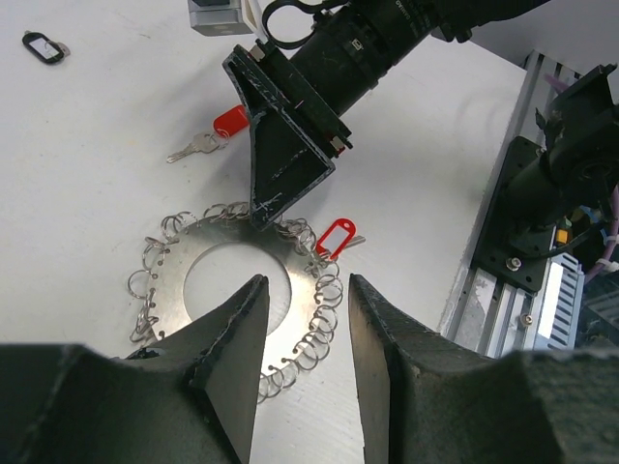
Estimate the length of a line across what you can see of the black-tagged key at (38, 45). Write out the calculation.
Actual size ≈ 4.7 cm
Edge pixels: (22, 37), (63, 58)
Size in the image = √((63 − 22)² + (58 − 37)²) = 46 px
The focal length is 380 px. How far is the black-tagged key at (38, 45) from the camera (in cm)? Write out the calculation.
Distance from the camera = focal length × actual size ÷ size in the image = 380 × 4.7 ÷ 46 = 38.8 cm
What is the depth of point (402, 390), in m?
0.063
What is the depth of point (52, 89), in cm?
36.4
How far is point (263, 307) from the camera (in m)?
0.130
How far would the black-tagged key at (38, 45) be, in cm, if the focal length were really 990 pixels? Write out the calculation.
Distance from the camera = focal length × actual size ÷ size in the image = 990 × 4.7 ÷ 46 = 101.2 cm
